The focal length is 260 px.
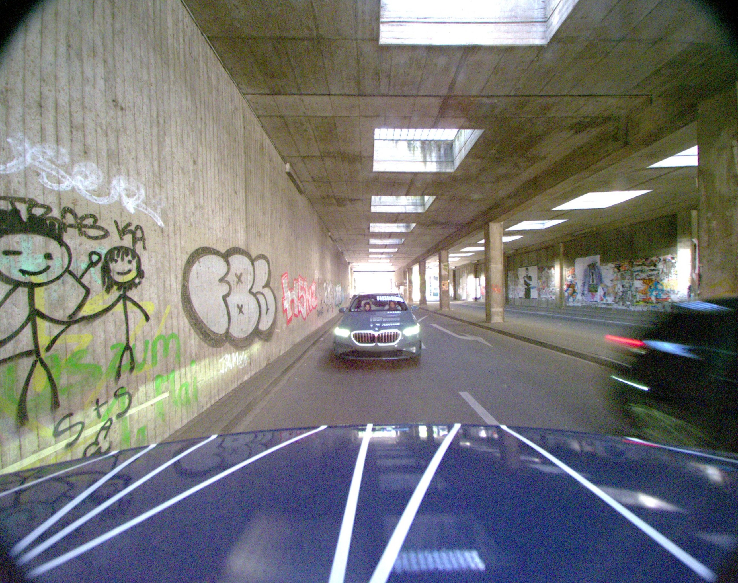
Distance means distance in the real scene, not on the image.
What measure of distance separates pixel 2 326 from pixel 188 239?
180 cm

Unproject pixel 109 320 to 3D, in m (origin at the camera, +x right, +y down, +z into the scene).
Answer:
(-2.12, 0.21, 2.10)

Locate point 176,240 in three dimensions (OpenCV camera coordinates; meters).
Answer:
(-2.19, -0.60, 2.91)

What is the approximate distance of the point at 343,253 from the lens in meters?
22.5

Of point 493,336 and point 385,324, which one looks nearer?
point 385,324

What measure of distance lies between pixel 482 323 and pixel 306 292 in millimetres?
7513

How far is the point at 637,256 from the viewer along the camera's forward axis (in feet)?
42.0

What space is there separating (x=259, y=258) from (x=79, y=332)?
11.0 feet

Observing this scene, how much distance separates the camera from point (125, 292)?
7.45 ft

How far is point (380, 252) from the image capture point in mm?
22362

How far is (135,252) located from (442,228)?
12978mm

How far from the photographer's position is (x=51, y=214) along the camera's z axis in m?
1.77

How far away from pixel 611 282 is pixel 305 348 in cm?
1662

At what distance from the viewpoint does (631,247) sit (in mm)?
13117

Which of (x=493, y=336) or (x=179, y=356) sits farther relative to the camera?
(x=493, y=336)

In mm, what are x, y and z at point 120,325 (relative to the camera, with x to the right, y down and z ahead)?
(-2127, 261, 2207)

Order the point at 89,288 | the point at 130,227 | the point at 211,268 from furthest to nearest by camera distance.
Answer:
1. the point at 211,268
2. the point at 130,227
3. the point at 89,288

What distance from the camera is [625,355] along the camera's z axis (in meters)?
2.32

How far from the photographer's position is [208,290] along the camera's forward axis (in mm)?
3488

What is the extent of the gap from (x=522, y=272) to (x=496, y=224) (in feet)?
48.4

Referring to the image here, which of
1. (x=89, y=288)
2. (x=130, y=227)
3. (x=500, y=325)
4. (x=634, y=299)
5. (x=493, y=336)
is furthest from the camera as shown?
(x=634, y=299)

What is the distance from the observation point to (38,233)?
170cm

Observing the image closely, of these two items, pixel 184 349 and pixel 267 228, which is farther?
pixel 267 228
